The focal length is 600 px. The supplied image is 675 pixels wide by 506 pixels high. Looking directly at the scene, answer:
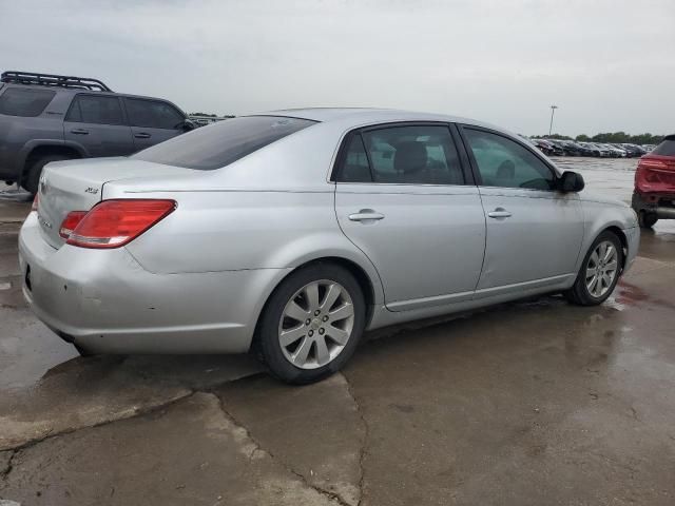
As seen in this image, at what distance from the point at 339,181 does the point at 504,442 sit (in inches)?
59.9

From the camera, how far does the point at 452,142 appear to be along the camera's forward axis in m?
3.83

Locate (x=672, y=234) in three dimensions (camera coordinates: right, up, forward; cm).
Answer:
(519, 29, 929)

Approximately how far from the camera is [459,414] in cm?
298

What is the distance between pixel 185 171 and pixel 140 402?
116cm

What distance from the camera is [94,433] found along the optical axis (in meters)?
2.66

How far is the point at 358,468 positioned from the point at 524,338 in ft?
6.74

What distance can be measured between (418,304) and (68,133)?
6744 mm

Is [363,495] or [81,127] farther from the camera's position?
[81,127]

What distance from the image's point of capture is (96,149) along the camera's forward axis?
8648mm

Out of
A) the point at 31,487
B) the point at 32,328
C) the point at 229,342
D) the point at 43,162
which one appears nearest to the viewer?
the point at 31,487

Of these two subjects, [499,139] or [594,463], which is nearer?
[594,463]

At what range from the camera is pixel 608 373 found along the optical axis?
357 cm

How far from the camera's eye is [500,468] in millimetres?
2520

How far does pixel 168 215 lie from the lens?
2.65 metres

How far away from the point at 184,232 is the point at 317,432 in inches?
43.0

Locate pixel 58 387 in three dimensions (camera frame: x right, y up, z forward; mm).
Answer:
(-1439, -694, 3094)

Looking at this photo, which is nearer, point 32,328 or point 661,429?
point 661,429

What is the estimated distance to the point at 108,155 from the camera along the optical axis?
868 cm

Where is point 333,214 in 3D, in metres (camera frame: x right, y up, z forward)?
(-0.02, 0.20, 3.11)

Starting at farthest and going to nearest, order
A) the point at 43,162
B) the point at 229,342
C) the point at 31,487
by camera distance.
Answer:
the point at 43,162 > the point at 229,342 > the point at 31,487

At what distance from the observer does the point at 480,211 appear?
12.4 ft

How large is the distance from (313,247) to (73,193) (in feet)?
3.81
